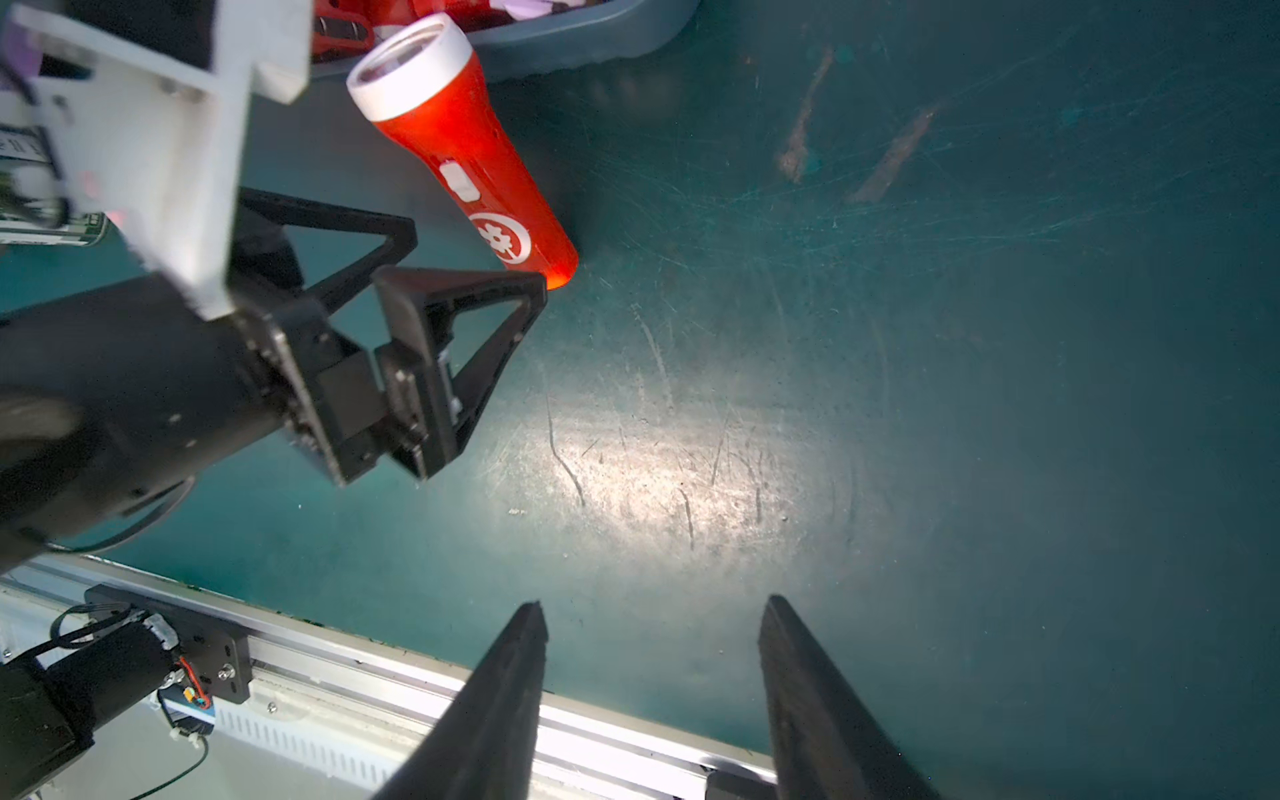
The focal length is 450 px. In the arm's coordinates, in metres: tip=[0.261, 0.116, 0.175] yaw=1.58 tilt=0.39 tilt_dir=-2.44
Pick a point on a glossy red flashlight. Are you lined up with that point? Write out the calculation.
Glossy red flashlight: pixel (415, 87)
Where the gripper would land: (724, 430)
Gap right in the image ≈ -0.103 m
Gap up in the image ≈ 0.136 m
Image right, in the arm's axes = (cos(yaw), sin(yaw)) = (cos(1.58), sin(1.58)) = (-0.009, 1.000)
Image up, in the arm's axes = (-sin(yaw), cos(yaw)) = (-1.000, -0.009)
Move = gap right × image right + gap up × image up = -0.103 × (-0.009, 1.000) + 0.136 × (-1.000, -0.009) = (-0.135, -0.104) m
New position = tip + move = (0.261, 0.116) + (-0.135, -0.104) = (0.126, 0.012) m
Length of the move = √((-0.135)² + (-0.104)²) = 0.170 m
Lined up (within 0.02 m)? 0.170 ≥ 0.02, so no
